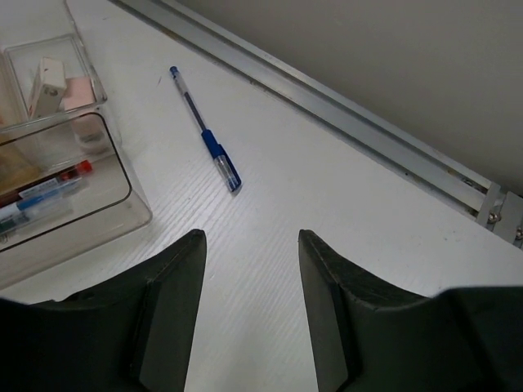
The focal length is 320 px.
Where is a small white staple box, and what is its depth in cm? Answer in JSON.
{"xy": [50, 86], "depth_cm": 24.5}
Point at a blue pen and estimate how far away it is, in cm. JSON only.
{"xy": [225, 167], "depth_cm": 28.7}
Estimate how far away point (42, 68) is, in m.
0.25
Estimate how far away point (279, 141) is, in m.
0.31
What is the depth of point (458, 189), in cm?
31.5
